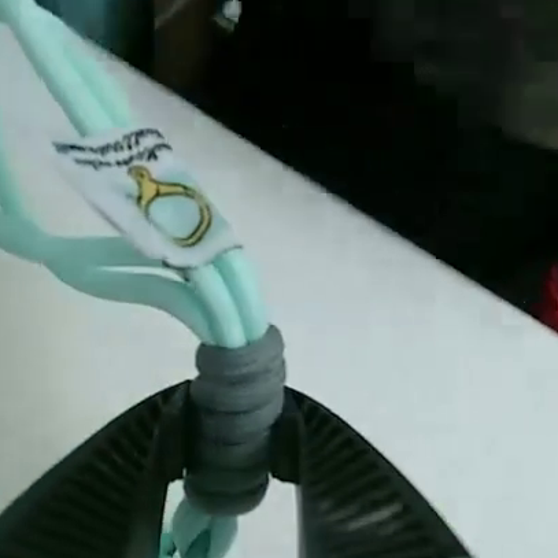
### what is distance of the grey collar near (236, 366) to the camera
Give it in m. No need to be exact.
0.12

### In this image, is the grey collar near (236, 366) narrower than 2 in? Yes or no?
yes

